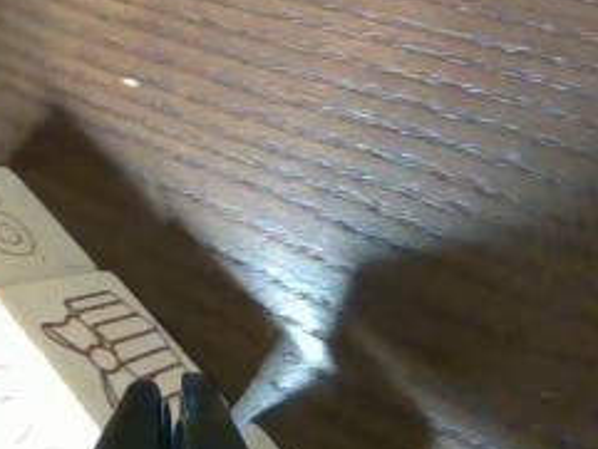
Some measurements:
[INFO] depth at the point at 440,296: 11.2 centimeters
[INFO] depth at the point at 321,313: 11.9 centimeters
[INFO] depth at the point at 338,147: 11.6 centimeters
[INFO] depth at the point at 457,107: 11.0 centimeters
